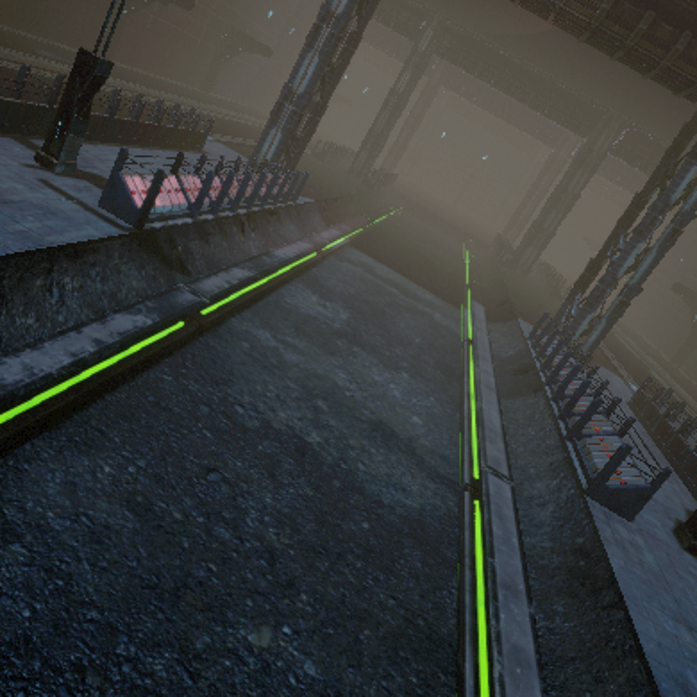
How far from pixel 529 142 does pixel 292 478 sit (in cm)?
6965

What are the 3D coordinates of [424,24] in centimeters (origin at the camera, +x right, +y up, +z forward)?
(513, 2192, 3658)

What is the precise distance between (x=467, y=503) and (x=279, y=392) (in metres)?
3.96

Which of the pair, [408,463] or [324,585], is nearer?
[324,585]

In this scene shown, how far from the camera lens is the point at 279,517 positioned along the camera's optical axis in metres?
8.02

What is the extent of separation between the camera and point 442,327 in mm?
21016

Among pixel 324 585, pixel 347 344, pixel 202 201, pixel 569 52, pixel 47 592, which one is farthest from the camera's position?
pixel 569 52

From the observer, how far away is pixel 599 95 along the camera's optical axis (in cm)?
3317

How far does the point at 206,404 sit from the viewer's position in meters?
9.38

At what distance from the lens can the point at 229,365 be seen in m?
10.8

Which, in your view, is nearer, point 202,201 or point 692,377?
point 202,201

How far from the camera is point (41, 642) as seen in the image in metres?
5.21

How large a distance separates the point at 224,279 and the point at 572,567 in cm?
853

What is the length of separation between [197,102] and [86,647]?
3306cm

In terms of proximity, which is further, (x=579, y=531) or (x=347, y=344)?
(x=347, y=344)

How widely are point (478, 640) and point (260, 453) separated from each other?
3.94 metres

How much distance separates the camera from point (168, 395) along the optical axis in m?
9.07

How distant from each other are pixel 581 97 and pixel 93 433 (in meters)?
37.6

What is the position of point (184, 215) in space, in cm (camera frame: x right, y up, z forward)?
(-377, 313, 1309)

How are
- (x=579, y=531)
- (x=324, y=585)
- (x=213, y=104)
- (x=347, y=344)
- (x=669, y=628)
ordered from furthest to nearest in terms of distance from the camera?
(x=213, y=104) → (x=347, y=344) → (x=579, y=531) → (x=669, y=628) → (x=324, y=585)

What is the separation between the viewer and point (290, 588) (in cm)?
708

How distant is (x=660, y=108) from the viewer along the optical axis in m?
29.0

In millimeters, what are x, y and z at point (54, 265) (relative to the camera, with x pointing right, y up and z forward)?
(-4602, 1340, 8991)
